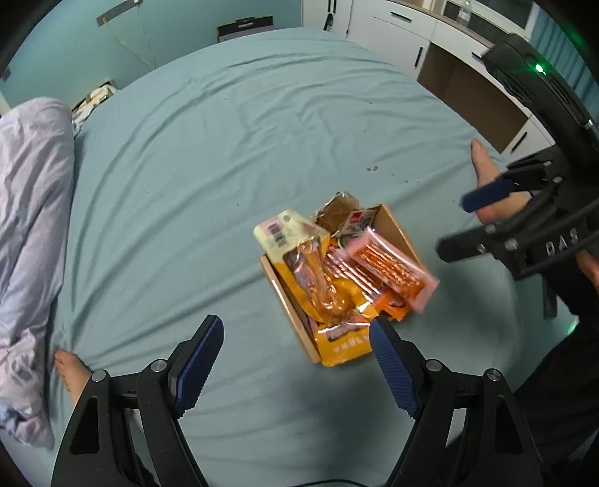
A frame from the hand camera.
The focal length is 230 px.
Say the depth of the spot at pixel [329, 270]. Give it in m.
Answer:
I'd estimate 0.229 meters.
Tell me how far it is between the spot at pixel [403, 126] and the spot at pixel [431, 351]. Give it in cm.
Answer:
Just about 48.3 centimeters.
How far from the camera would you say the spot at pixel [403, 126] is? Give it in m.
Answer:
Estimated at 0.441 meters.
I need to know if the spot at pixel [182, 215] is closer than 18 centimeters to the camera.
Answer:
no
